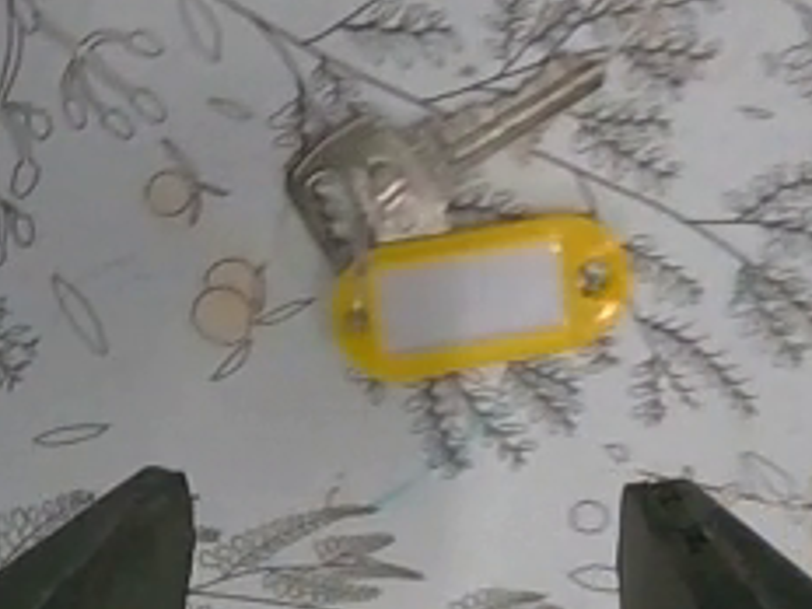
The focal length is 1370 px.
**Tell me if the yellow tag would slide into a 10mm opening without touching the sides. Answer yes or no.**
no

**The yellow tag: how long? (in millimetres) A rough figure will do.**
~48mm

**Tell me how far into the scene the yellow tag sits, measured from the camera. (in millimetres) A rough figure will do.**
~217mm

